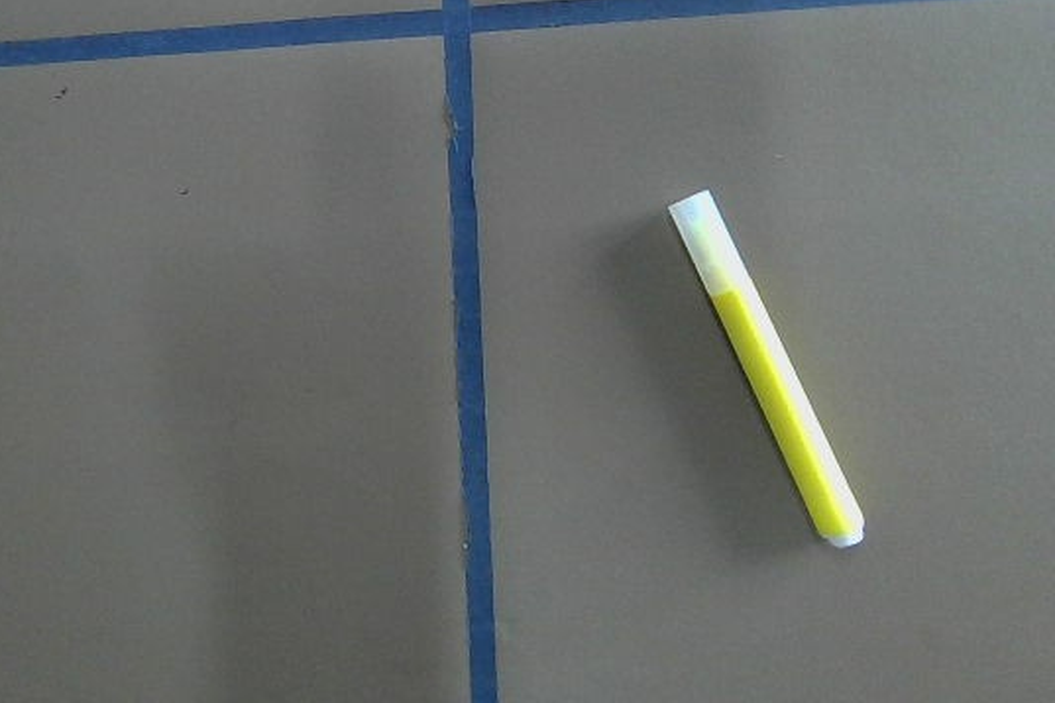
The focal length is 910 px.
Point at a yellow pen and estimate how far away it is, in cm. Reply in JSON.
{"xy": [833, 511], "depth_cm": 31.6}
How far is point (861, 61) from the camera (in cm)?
33.0
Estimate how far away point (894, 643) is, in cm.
32.2
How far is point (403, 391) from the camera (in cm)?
34.4
